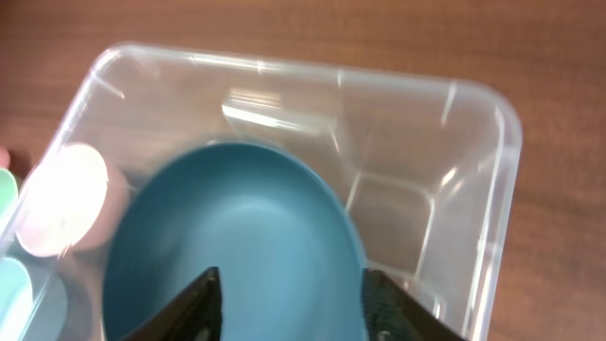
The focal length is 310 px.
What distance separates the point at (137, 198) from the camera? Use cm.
about 24.7 centimeters
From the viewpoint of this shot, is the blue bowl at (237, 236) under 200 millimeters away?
no
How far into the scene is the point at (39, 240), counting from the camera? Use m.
about 0.309 meters
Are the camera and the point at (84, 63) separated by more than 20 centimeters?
yes
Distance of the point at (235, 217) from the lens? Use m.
about 0.270 meters
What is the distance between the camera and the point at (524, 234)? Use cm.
about 23.7 centimeters
